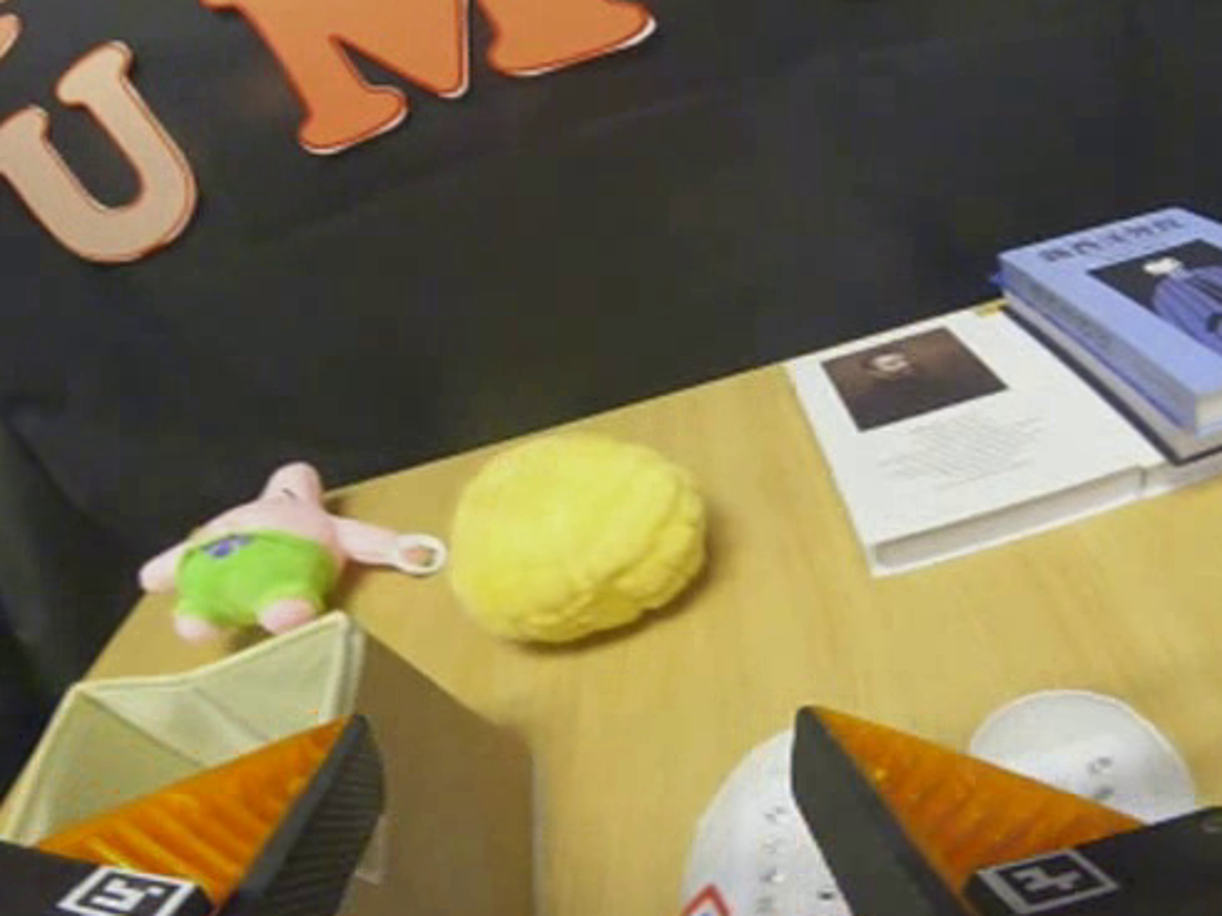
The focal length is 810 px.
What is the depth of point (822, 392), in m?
0.567
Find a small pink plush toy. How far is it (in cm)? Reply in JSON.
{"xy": [252, 568], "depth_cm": 55.7}
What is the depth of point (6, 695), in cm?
86.8
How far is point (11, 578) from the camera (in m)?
0.909
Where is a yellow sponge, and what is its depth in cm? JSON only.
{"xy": [573, 536], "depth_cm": 42.3}
